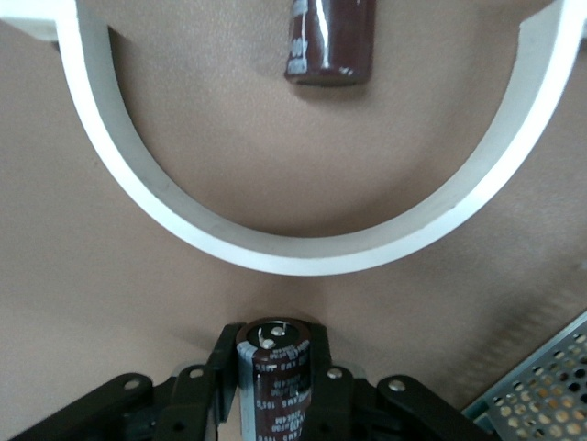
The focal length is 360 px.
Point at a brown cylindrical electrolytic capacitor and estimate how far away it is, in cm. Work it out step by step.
Pixel: (331, 31)
Edge pixels: (291, 40), (372, 44)
Size in the image = √((372 − 291)² + (44 − 40)²) = 81 px
Real size ≈ 2.6 cm
Distance = focal length × real size / size in the image = 360 × 2.6 / 81 = 11.6 cm
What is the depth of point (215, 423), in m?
0.111
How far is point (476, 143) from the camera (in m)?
0.136
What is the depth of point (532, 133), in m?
0.114
